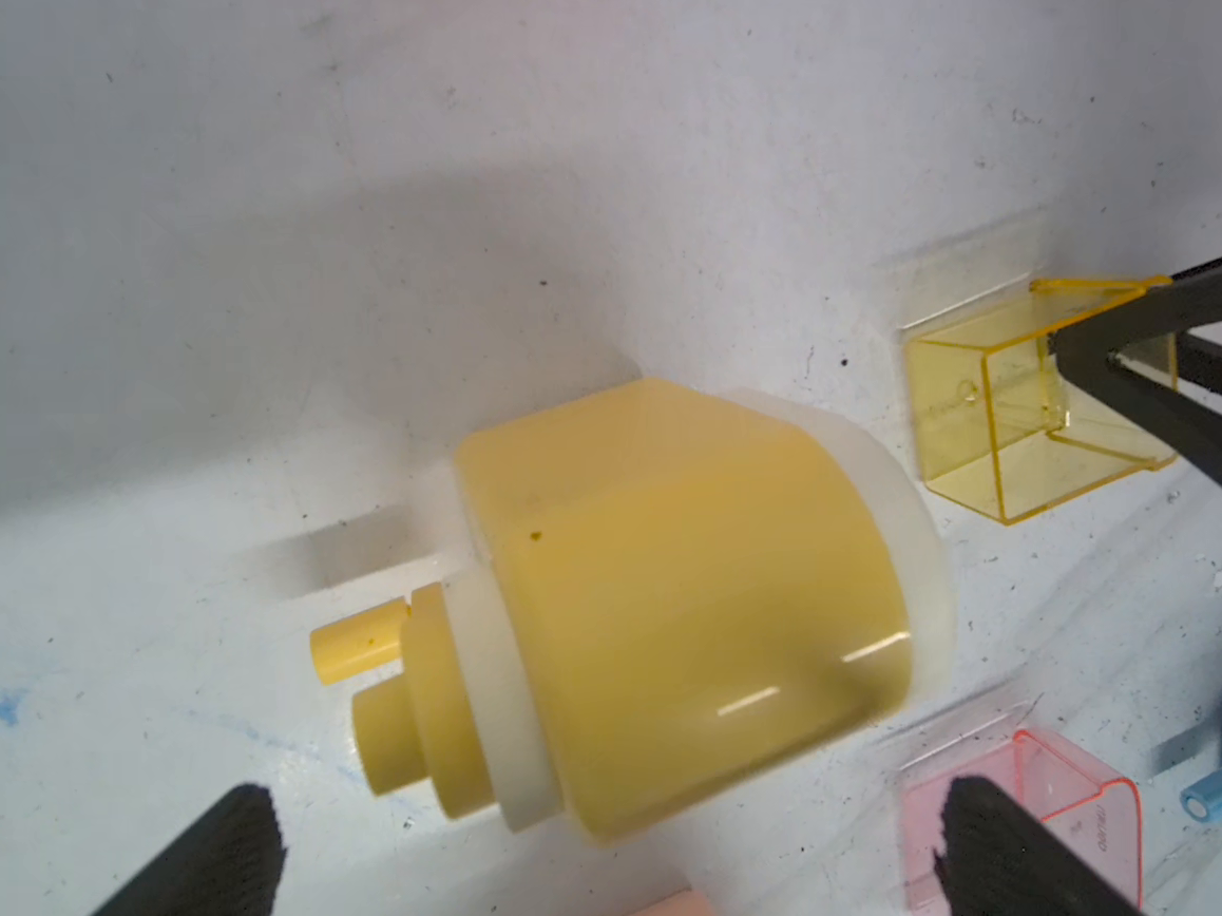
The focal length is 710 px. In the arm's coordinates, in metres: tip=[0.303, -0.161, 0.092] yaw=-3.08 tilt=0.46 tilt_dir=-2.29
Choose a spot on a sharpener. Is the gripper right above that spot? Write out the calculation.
Sharpener: pixel (685, 617)
Where the gripper would land: (571, 807)
Offset right in the image: about 0.013 m
Offset up in the image: about 0.026 m
Image right, in the arm's axes = (cos(yaw), sin(yaw)) = (cos(-3.08), sin(-3.08)) = (-0.998, -0.062)
Image up, in the arm's axes = (-sin(yaw), cos(yaw)) = (0.062, -0.998)
Move = offset right * image right + offset up * image up = 0.013 * (-0.998, -0.062) + 0.026 * (0.062, -0.998) = (-0.011, -0.027) m
Target = tip + move = (0.303, -0.161) + (-0.011, -0.027) = (0.292, -0.188) m
Distance to move = sqrt((-0.011)^2 + (-0.027)^2) = 0.029 m
Lined up (within 0.02 m)? 0.029 >= 0.02, so no
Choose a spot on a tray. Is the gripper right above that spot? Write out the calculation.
Tray: pixel (1004, 419)
Where the gripper would land: (571, 807)
Offset right in the image: about 0.152 m
Offset up in the image: about 0.031 m
Image right, in the arm's axes = (cos(yaw), sin(yaw)) = (cos(-3.08), sin(-3.08)) = (-0.998, -0.062)
Image up, in the arm's axes = (-sin(yaw), cos(yaw)) = (0.062, -0.998)
Move = offset right * image right + offset up * image up = 0.152 * (-0.998, -0.062) + 0.031 * (0.062, -0.998) = (-0.150, -0.040) m
Target = tip + move = (0.303, -0.161) + (-0.150, -0.040) = (0.153, -0.201) m
Distance to move = sqrt((-0.150)^2 + (-0.040)^2) = 0.155 m
Lined up (within 0.02 m)? 0.155 >= 0.02, so no
